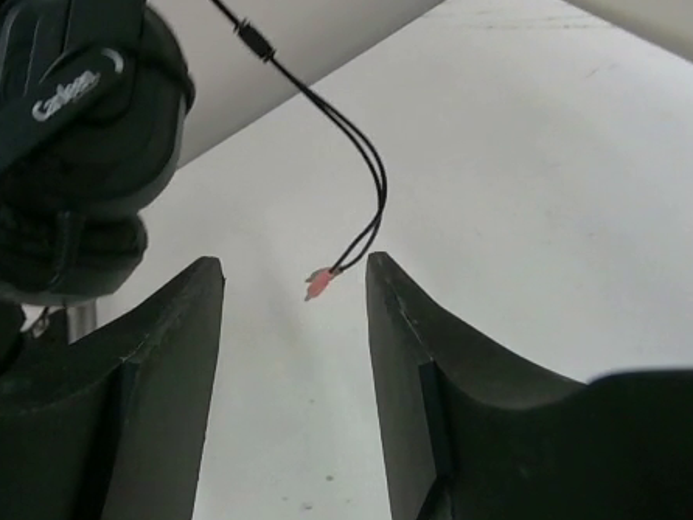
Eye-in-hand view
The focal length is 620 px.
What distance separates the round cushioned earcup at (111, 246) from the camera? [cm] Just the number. 21.1
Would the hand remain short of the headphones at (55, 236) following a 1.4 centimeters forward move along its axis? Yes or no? Yes.
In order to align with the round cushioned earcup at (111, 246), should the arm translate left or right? left
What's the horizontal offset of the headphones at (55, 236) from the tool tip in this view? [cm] left: 7.9
